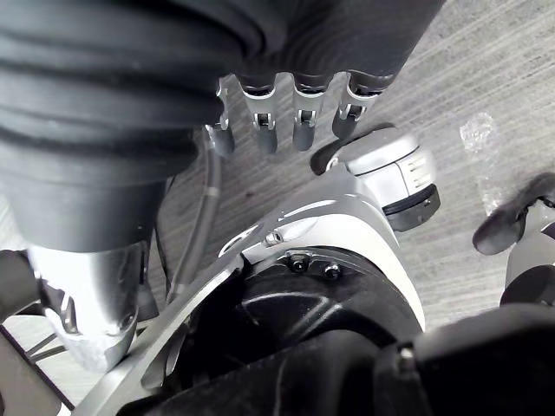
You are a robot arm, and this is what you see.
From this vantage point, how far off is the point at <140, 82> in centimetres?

4.5

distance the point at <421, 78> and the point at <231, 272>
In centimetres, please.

57.2

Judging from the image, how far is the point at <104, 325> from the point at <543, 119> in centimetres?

69.0

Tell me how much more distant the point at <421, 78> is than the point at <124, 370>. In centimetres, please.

41.7

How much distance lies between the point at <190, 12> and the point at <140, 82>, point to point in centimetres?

1.6

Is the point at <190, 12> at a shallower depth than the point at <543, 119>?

yep

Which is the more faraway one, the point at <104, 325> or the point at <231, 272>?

point at <231, 272>

